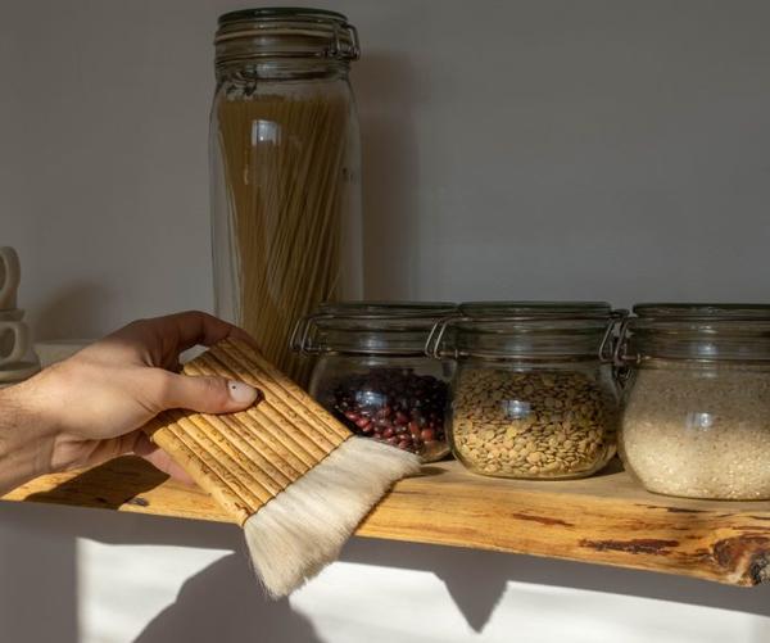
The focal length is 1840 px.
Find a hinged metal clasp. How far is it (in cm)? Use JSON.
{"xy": [612, 336], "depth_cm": 116.5}
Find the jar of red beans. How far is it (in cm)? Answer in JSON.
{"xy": [380, 371], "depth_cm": 121.1}
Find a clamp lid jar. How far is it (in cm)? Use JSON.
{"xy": [285, 172], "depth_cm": 127.3}
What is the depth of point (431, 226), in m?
1.377
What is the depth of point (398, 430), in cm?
120.3
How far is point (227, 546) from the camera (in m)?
1.504
